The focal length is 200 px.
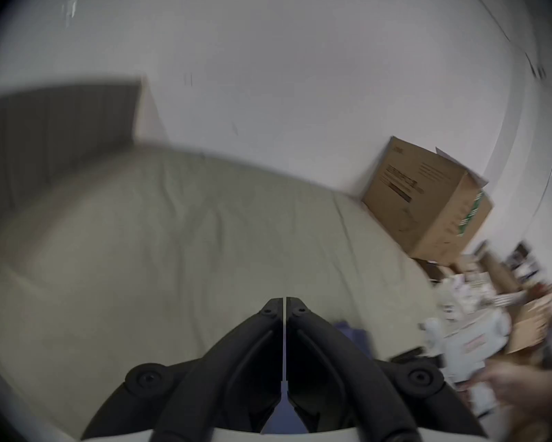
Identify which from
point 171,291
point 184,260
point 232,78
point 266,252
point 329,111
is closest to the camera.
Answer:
point 171,291

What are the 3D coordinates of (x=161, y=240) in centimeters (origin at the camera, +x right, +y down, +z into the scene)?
(-24.0, 4.2, 36.5)

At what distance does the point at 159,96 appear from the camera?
798 mm

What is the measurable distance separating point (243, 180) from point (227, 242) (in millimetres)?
387

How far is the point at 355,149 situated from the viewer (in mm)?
1083

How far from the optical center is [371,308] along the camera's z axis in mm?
419

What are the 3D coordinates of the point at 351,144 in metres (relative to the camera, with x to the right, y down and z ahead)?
(0.451, -0.461, 1.065)

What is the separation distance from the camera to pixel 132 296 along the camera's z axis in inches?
9.63

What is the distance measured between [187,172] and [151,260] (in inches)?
17.03

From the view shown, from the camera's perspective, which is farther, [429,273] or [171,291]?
[429,273]

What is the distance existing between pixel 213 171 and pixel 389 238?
86.1cm

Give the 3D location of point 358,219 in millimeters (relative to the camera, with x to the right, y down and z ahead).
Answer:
(394, -7, 882)

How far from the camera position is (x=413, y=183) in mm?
850

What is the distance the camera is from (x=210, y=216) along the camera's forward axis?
49.4 cm

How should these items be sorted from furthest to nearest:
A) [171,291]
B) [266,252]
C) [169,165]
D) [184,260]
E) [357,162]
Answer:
[357,162] > [169,165] > [266,252] > [184,260] > [171,291]

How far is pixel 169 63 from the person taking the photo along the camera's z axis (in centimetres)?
70.4

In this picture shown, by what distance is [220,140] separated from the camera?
3.256ft

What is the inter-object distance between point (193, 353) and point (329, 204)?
2.690ft

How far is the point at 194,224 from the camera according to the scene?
1.465ft

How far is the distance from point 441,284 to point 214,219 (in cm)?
89.5

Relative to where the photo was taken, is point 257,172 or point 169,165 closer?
point 169,165

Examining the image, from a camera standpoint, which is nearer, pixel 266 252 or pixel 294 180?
pixel 266 252

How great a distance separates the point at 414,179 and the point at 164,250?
3.631ft
